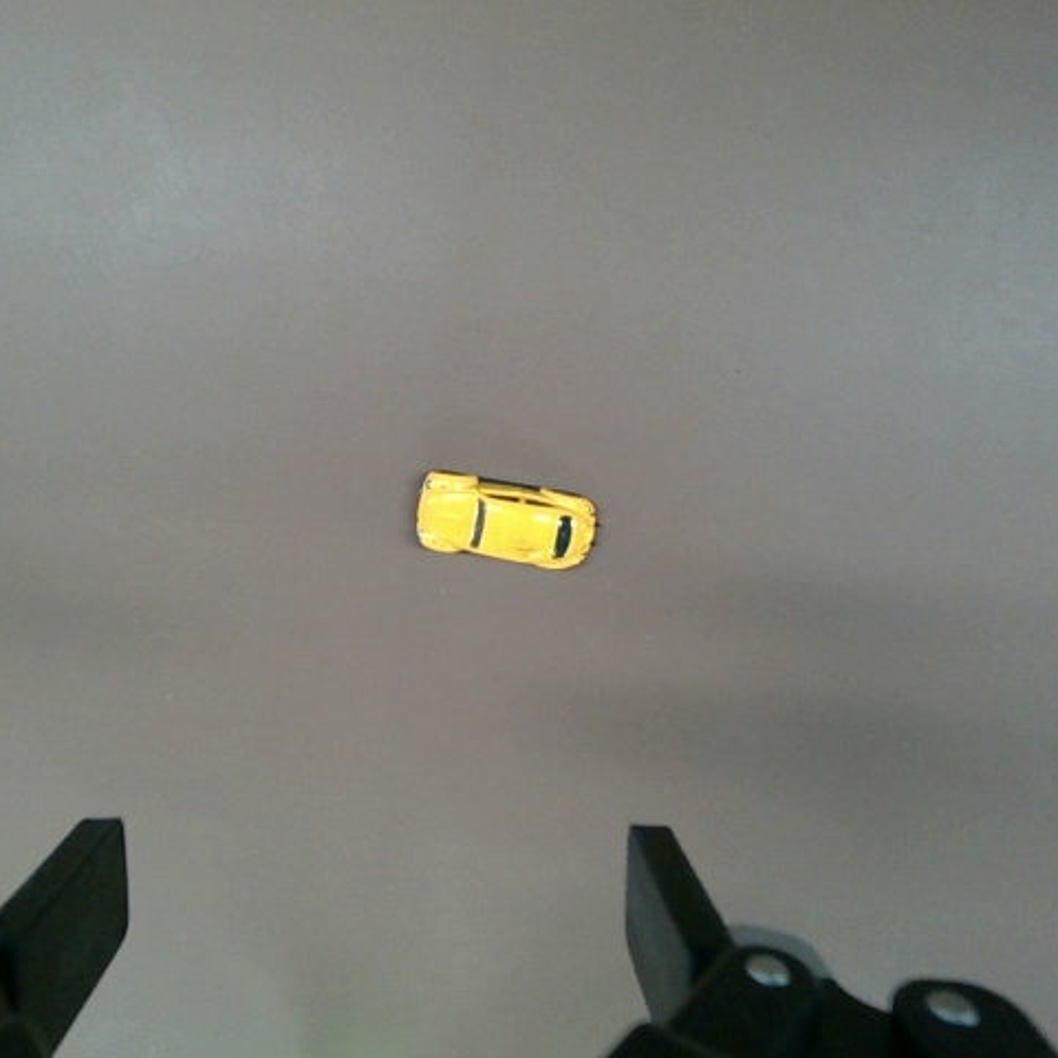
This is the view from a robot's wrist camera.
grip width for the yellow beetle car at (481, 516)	4 centimetres.
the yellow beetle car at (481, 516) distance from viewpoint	50 centimetres.
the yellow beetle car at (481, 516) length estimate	10 centimetres.
